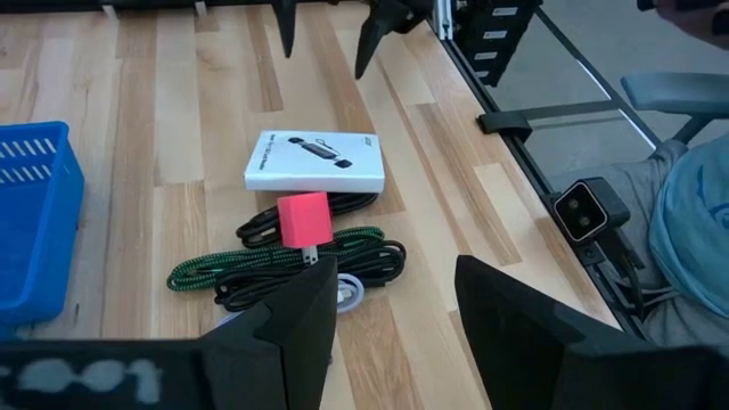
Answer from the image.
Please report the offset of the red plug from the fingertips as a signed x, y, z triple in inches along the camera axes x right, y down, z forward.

(-2.2, -0.5, 6.4)

